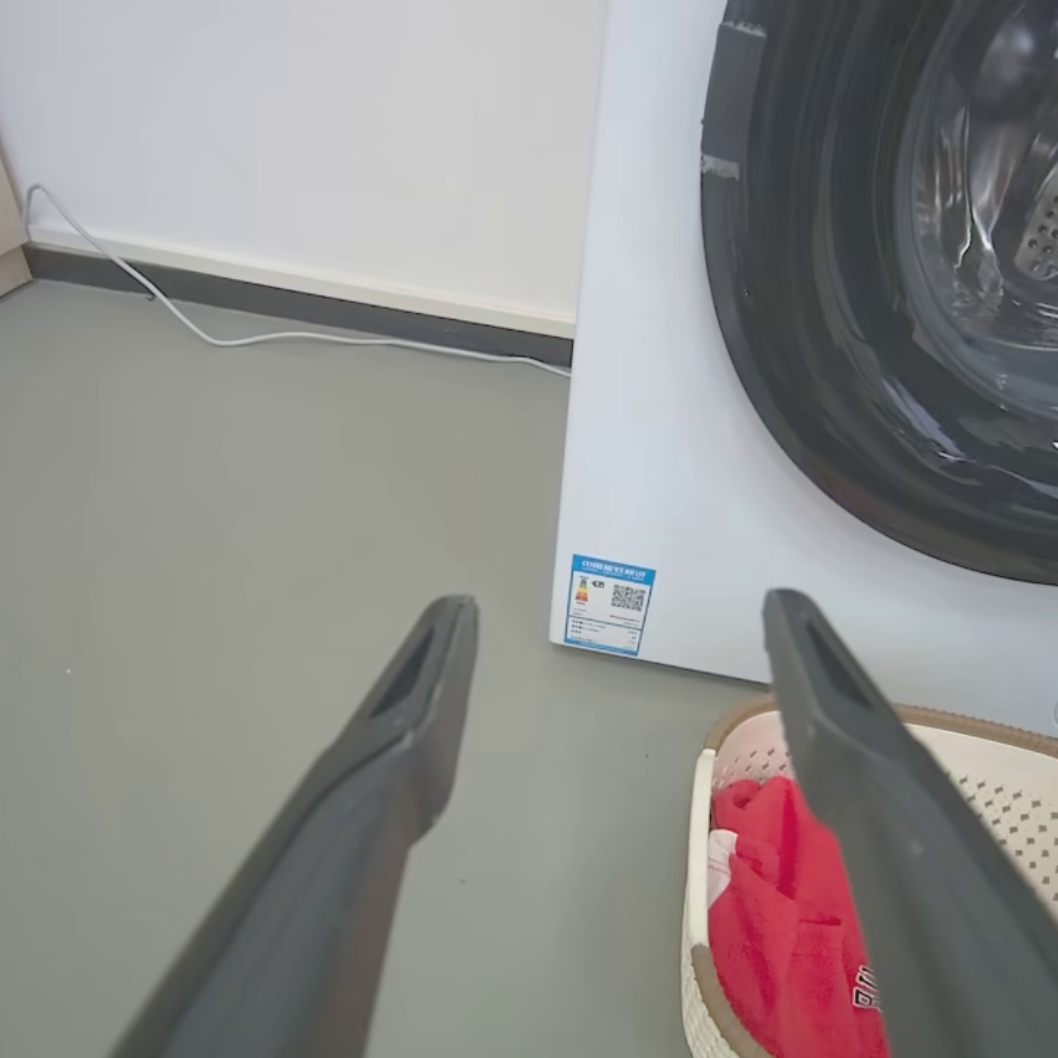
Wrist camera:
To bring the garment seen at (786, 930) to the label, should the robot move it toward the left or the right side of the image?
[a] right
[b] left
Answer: b
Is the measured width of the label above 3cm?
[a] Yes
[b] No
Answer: a
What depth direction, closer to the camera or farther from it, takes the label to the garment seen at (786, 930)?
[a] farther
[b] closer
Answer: b
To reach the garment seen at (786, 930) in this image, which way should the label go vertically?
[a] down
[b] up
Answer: a
